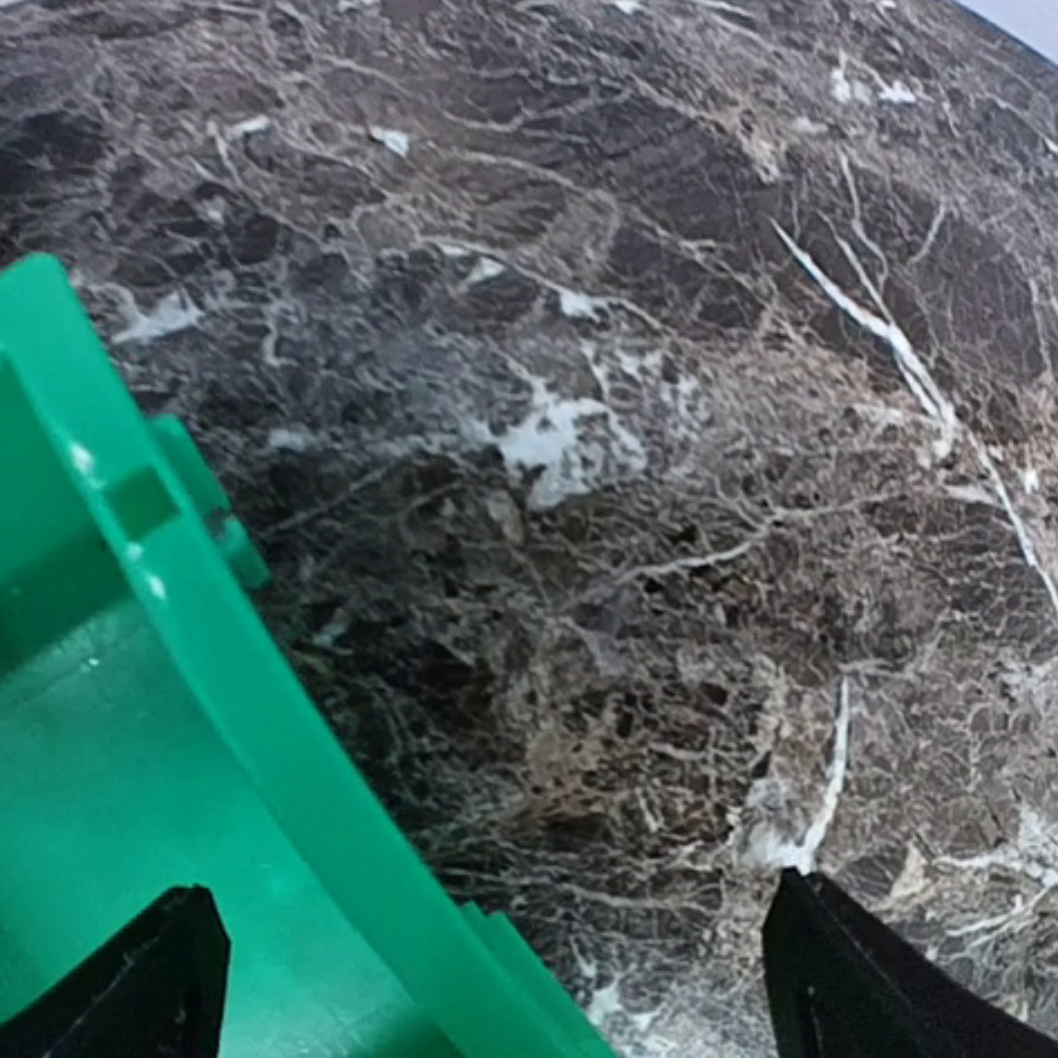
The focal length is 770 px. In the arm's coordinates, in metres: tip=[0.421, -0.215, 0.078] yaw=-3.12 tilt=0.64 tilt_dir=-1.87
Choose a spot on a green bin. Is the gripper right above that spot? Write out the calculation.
Green bin: at (54, 721)
Going straight down, the gripper lands at: (499, 930)
Offset right in the image ~ -0.079 m
Offset up in the image ~ 0.024 m
Image right, in the arm's axes = (cos(yaw), sin(yaw)) = (cos(-3.12), sin(-3.12)) = (-1.000, -0.022)
Image up, in the arm's axes = (-sin(yaw), cos(yaw)) = (0.022, -1.000)
Move = offset right * image right + offset up * image up = -0.079 * (-1.000, -0.022) + 0.024 * (0.022, -1.000) = (0.080, -0.022) m
Goal = tip + move = (0.421, -0.215) + (0.080, -0.022) = (0.501, -0.237) m
Length of the move = sqrt(0.080**2 + (-0.022)**2) = 0.083 m
Lined up (within 0.02 m)? 0.083 >= 0.02, so no
